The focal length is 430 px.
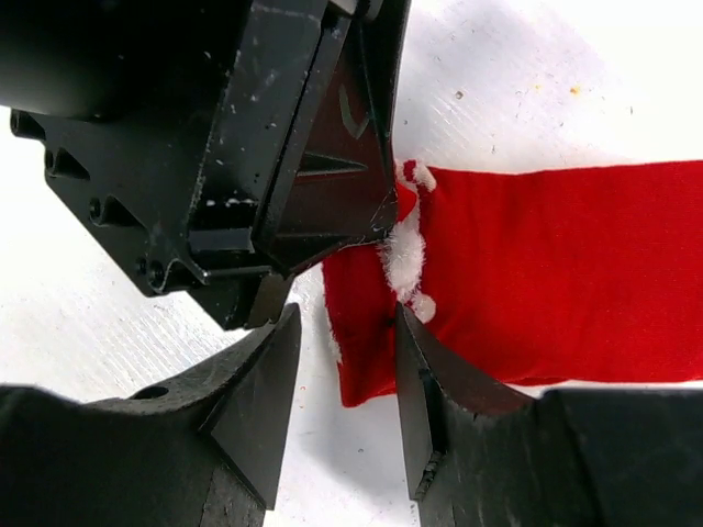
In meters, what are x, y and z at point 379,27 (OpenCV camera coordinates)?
(0.004, -0.049, 0.091)

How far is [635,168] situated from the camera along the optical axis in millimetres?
156

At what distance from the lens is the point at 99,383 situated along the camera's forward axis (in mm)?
175

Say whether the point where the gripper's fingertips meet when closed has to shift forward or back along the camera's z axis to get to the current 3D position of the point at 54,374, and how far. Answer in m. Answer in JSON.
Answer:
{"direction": "forward", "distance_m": 0.026}

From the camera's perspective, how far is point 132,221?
0.077m

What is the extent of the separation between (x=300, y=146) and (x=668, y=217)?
14.6 cm

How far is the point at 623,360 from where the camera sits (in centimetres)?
15.3

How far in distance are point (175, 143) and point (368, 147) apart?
0.203 ft

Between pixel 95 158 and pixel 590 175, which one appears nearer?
pixel 95 158

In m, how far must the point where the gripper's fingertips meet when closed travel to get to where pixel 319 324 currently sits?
0.023

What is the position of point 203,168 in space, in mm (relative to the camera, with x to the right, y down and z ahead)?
(-23, -14, 63)

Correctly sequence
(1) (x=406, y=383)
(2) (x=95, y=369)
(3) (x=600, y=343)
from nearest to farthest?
(1) (x=406, y=383) → (3) (x=600, y=343) → (2) (x=95, y=369)

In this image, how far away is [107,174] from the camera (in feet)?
0.247

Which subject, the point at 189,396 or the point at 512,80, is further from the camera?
the point at 512,80

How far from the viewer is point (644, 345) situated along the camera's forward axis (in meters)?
0.153

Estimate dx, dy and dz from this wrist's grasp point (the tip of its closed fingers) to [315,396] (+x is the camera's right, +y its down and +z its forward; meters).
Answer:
(-0.012, 0.035, 0.020)

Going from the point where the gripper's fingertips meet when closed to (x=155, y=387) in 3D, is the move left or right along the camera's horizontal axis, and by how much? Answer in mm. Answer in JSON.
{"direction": "left", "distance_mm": 32}

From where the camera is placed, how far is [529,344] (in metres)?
0.153

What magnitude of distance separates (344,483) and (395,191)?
11.5cm

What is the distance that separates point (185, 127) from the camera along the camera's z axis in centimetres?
6.2

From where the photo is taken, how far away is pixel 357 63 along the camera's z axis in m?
0.097

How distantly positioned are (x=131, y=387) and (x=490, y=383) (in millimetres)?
152

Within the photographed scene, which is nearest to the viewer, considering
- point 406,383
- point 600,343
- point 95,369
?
point 406,383

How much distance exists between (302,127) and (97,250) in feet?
0.472

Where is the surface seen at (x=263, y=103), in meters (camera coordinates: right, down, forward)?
(-0.014, -0.022, 0.061)

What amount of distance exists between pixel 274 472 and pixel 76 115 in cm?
9.2
